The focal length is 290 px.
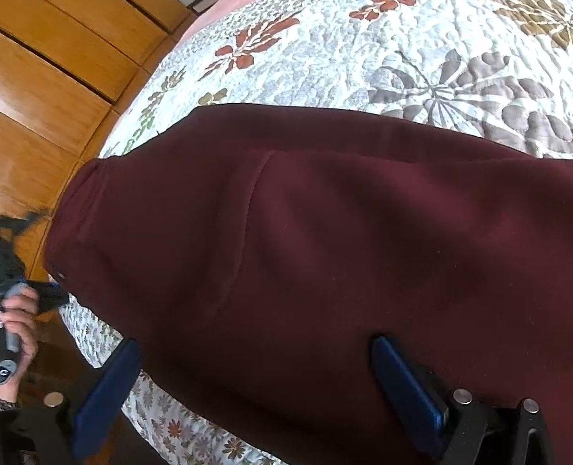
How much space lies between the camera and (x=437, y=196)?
0.129 meters

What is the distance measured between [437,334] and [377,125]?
0.129 meters

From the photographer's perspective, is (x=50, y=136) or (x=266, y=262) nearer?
(x=266, y=262)

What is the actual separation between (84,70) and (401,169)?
192.3 cm

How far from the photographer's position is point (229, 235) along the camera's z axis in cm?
17.6

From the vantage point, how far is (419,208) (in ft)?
0.425

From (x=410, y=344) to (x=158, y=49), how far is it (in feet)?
7.326

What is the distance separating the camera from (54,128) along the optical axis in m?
1.144

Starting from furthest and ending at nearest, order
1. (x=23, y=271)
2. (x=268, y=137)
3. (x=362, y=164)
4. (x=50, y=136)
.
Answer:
1. (x=50, y=136)
2. (x=23, y=271)
3. (x=268, y=137)
4. (x=362, y=164)

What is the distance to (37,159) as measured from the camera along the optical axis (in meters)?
1.098

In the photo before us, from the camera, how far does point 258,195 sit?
176mm

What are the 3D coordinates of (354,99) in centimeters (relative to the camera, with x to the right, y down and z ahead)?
(5.7, -10.8, 20.9)

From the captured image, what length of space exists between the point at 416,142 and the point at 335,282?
0.096 meters

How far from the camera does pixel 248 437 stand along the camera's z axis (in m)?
0.126

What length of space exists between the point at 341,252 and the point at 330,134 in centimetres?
8.7

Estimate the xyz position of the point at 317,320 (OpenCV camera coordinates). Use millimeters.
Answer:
(16, 43, 135)

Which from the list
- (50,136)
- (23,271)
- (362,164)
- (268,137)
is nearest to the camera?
(362,164)

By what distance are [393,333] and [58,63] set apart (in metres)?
1.970

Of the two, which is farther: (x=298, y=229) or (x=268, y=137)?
(x=268, y=137)

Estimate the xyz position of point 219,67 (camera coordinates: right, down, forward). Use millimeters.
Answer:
(-96, -257, 378)

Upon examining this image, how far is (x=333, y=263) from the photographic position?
143 millimetres

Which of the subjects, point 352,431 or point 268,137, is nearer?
point 352,431

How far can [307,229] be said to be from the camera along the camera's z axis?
15.7cm
